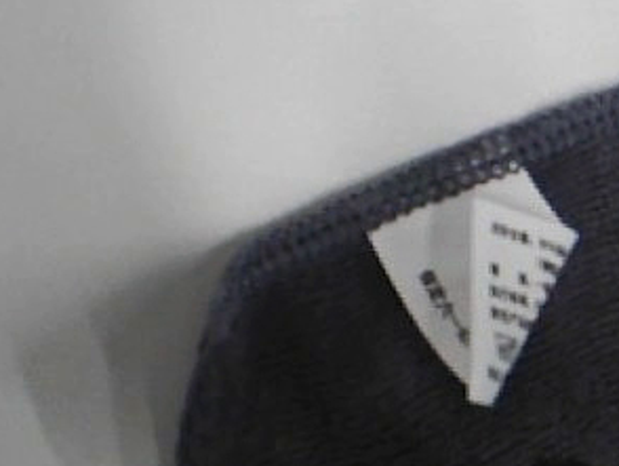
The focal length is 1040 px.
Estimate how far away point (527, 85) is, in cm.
15.0
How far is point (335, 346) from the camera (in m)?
0.144
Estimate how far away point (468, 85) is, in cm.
14.8
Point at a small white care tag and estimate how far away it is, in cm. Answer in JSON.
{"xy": [474, 260], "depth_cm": 14.8}
